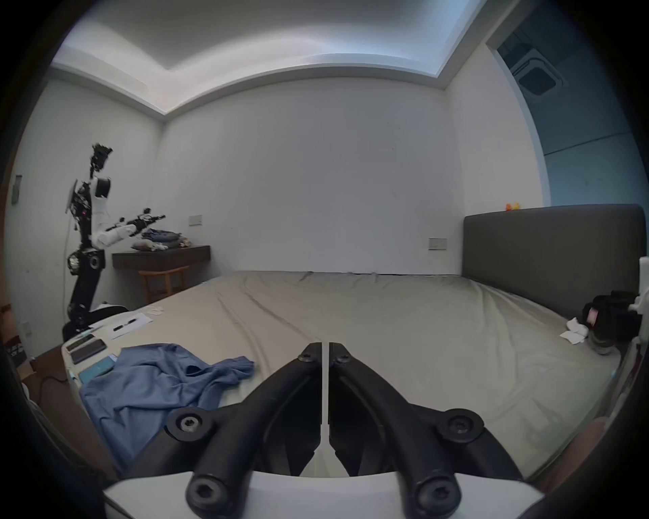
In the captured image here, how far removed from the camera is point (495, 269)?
95.7 cm

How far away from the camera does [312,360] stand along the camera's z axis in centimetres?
8.6

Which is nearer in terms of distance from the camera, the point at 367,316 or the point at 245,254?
the point at 367,316

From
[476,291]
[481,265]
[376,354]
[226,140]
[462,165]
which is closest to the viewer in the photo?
[376,354]

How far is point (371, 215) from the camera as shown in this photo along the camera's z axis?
1454mm

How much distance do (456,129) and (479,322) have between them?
1742 mm

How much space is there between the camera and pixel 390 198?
56.01 inches

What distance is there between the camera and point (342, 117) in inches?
53.13

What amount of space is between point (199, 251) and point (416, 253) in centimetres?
186.0

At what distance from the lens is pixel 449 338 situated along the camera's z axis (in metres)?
0.504

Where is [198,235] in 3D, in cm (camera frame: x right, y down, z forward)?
(-122.5, -24.1, 160.2)

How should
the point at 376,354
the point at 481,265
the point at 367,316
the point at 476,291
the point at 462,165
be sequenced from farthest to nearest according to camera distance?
1. the point at 462,165
2. the point at 481,265
3. the point at 476,291
4. the point at 367,316
5. the point at 376,354

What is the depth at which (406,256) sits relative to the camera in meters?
1.471

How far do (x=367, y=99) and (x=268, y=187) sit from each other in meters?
1.203

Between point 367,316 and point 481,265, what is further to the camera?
point 481,265

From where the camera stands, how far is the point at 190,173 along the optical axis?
151.5 cm

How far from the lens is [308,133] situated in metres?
1.393

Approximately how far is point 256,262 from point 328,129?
129.6 cm

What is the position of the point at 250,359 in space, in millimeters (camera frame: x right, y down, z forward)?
(-196, 261, 441)

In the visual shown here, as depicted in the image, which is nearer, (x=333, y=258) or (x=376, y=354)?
(x=376, y=354)

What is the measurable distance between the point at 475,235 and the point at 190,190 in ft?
8.466

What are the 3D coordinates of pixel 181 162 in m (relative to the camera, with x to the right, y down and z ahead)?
(-1.523, -1.042, 1.502)

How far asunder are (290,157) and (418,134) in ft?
3.719
